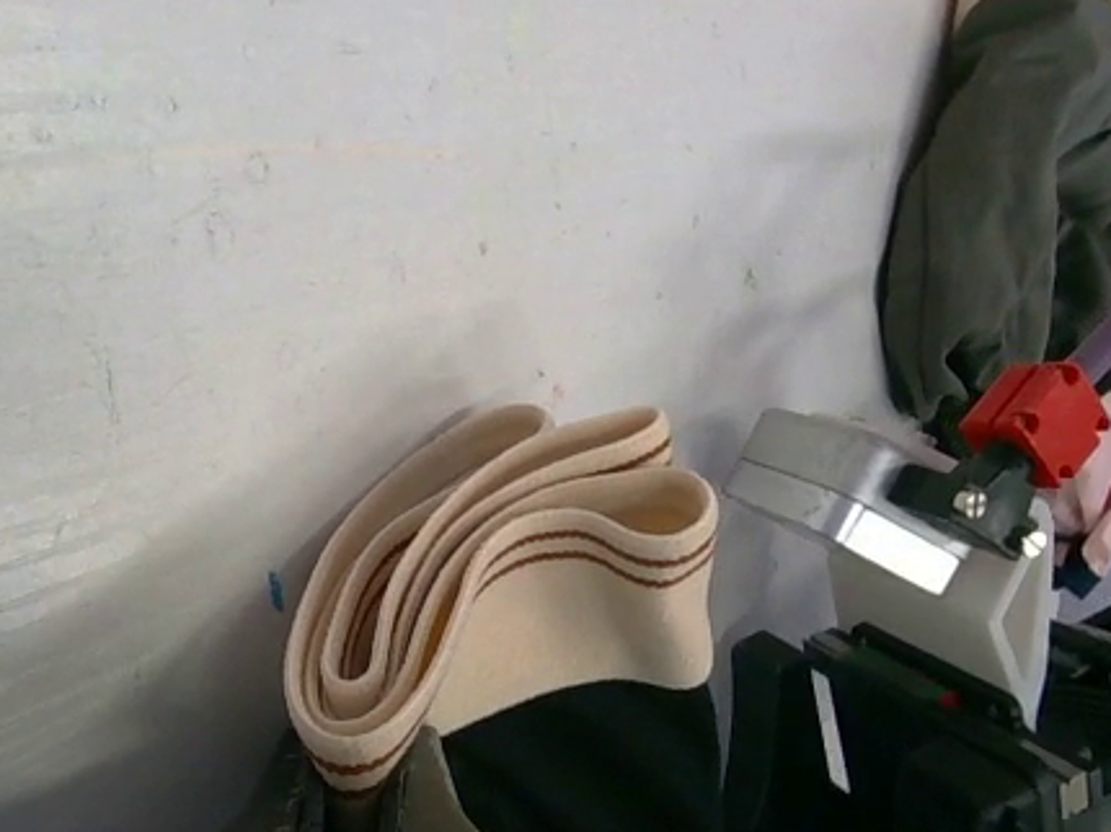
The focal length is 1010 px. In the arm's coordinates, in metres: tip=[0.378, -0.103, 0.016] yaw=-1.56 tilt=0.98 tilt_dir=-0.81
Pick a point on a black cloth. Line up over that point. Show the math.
Black cloth: pixel (1039, 197)
Going straight down, the gripper lands at: (320, 715)
Gap right in the picture ≈ 0.269 m
Gap up in the picture ≈ 0.099 m
Picture right, in the arm's axes = (cos(yaw), sin(yaw)) = (cos(-1.56), sin(-1.56)) = (0.011, -1.000)
Picture up, in the arm's axes = (-sin(yaw), cos(yaw)) = (1.000, 0.011)
Move = gap right × picture right + gap up × picture up = 0.269 × (0.011, -1.000) + 0.099 × (1.000, 0.011) = (0.102, -0.268) m
Target = tip + move = (0.378, -0.103) + (0.102, -0.268) = (0.480, -0.371) m
Length of the move = √(0.102² + (-0.268)²) = 0.287 m
Lined up already (within 0.02 m)? 0.287 ≥ 0.02, so no
